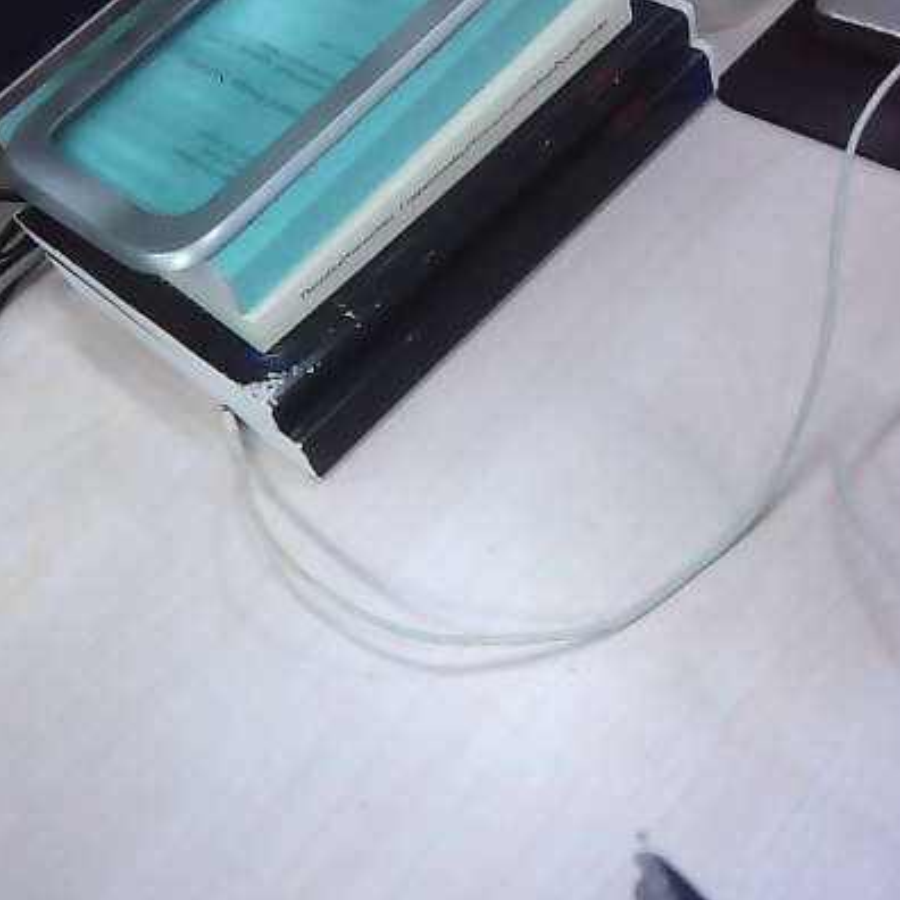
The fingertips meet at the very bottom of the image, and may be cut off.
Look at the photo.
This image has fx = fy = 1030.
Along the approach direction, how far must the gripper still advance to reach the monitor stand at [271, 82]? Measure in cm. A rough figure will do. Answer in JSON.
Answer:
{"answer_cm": 44}
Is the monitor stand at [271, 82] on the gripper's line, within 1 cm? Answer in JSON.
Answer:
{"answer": false}
